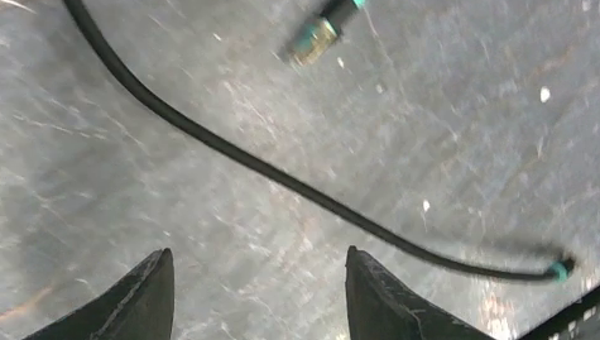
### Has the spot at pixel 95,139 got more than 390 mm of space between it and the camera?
no

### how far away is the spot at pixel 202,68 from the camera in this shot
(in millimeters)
244 mm, roughly.

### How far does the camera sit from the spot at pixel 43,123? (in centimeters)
About 22.1 cm from the camera.

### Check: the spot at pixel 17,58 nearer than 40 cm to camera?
yes

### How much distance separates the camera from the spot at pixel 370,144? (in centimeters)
Estimated at 28.8 cm.

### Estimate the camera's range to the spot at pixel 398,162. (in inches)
About 11.7 in.

